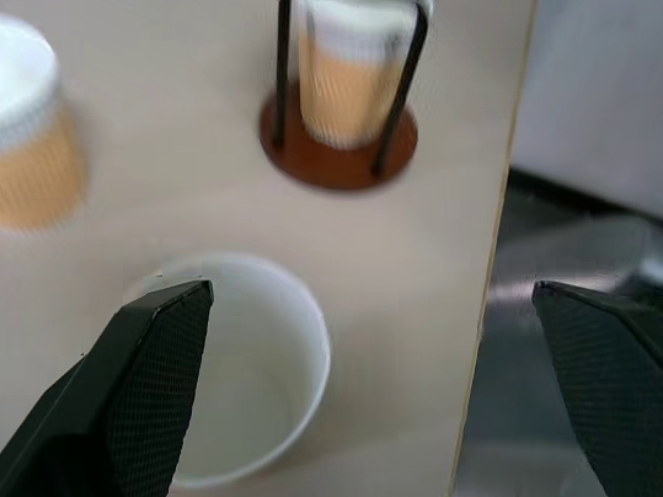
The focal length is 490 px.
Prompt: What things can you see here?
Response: I can see a white cup or bowl, stacks of paper cups, a holder with a round brown base, a pale tabletop and two dark gripper fingers.

Prompt: The counter at 468,332 — depth? Use a full sentence.
Response: From the lens, the counter at 468,332 is about 28.0 centimeters away.

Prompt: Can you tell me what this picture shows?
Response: It is a slightly blurry view past two dark gripper fingers of a pale tabletop with an open white container near the gripper and white and tan cups behind it, one of them in a holder with dark posts.

Prompt: In this picture, how far from the camera is the spot at 107,190? Use a full sentence.
Response: From the viewpoint of this photo, the spot at 107,190 is 29.4 centimeters away.

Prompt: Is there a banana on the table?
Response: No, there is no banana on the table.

